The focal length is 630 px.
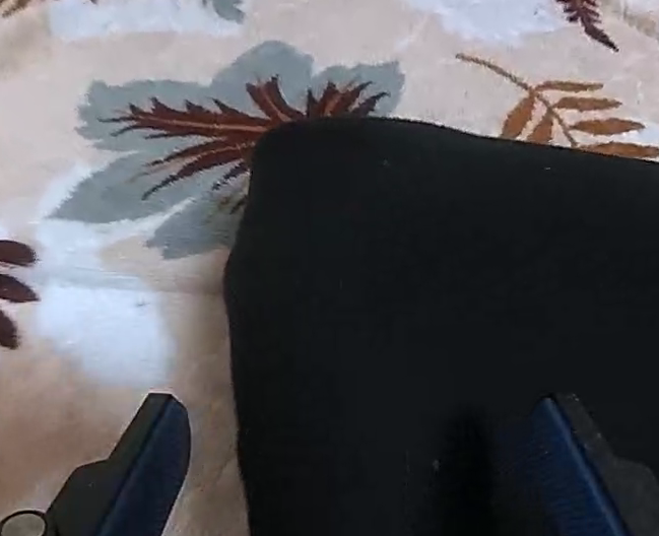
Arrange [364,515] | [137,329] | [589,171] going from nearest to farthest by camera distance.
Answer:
1. [364,515]
2. [589,171]
3. [137,329]

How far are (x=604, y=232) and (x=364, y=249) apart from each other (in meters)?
0.069

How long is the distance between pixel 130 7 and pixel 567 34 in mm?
256

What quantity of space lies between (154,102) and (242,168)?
6.0 cm

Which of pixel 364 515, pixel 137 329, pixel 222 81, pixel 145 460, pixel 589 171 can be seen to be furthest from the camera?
pixel 222 81

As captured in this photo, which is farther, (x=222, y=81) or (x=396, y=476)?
(x=222, y=81)

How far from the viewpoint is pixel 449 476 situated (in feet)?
0.412

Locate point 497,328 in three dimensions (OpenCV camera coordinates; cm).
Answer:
(4.0, 1.5, 14.5)

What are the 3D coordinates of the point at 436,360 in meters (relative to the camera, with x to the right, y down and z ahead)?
(0.024, 0.021, 0.139)

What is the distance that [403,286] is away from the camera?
14.7 cm

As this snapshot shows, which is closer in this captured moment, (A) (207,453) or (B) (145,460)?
(B) (145,460)

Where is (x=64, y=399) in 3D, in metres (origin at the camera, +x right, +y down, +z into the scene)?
(-0.081, 0.041, 0.178)

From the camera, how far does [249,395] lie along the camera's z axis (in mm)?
135

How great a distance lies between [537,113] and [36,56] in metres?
0.254

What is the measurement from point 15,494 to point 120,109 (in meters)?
0.173

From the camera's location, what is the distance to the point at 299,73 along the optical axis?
289mm

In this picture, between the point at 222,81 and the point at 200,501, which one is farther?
the point at 222,81

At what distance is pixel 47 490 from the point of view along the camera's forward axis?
6.28 inches

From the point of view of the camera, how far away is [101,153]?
0.803 feet

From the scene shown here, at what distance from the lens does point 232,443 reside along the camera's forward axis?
17.7 centimetres

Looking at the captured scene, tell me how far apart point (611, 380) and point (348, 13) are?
0.836 feet

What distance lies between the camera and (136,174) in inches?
9.41

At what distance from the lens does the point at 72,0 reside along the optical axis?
30.9 centimetres
